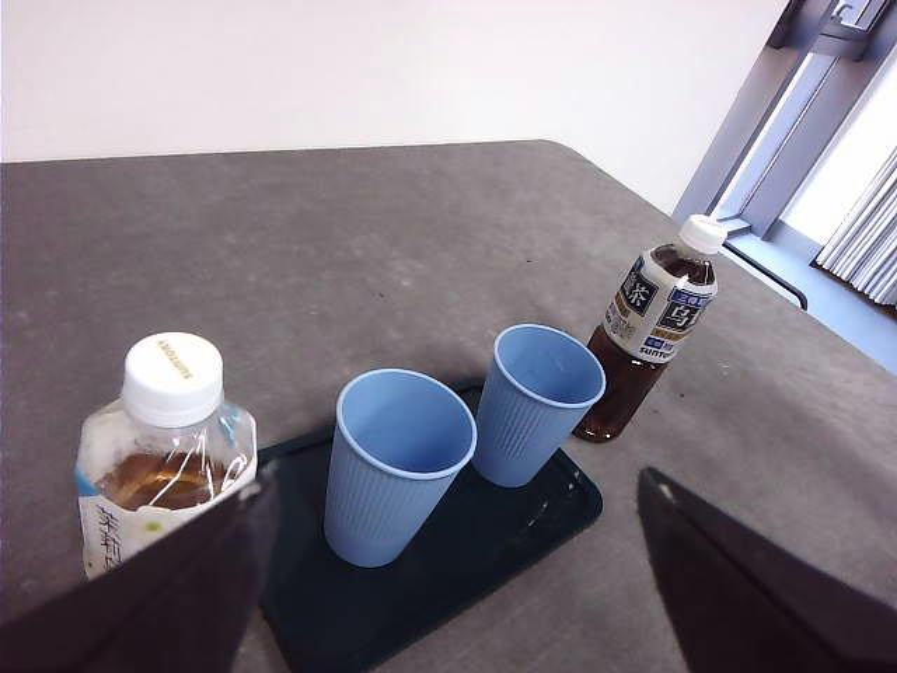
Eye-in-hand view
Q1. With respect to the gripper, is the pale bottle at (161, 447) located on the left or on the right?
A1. left

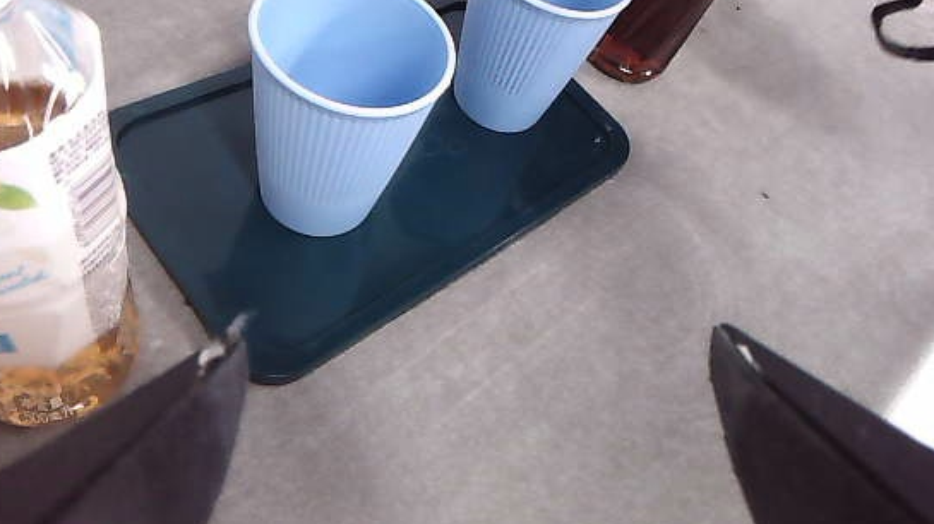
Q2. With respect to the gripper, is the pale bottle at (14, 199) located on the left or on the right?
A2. left

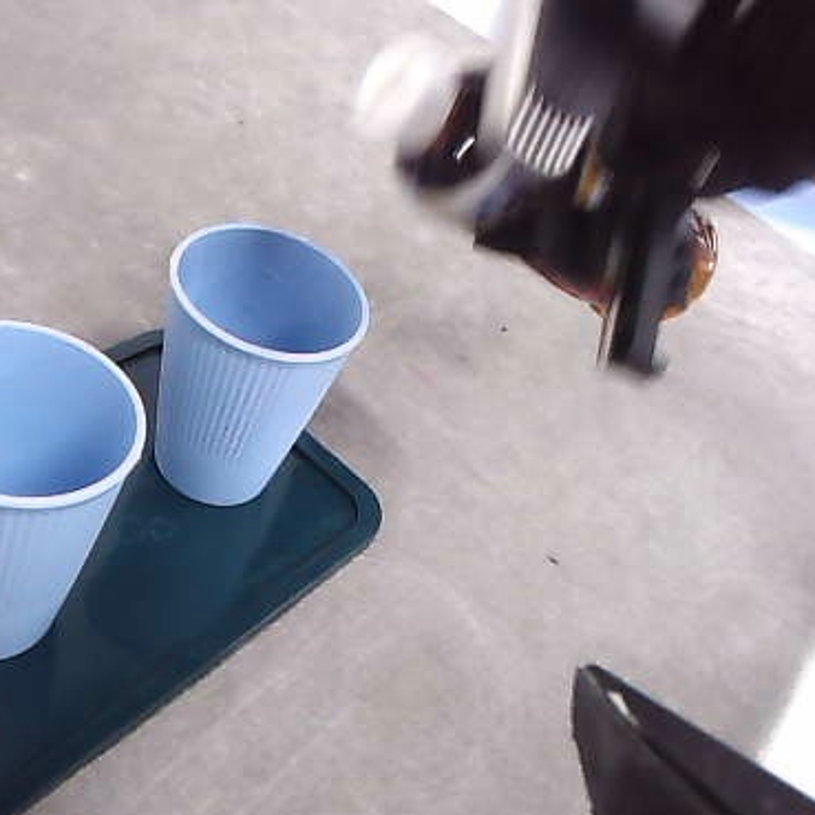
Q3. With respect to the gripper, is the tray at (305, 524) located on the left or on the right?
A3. right

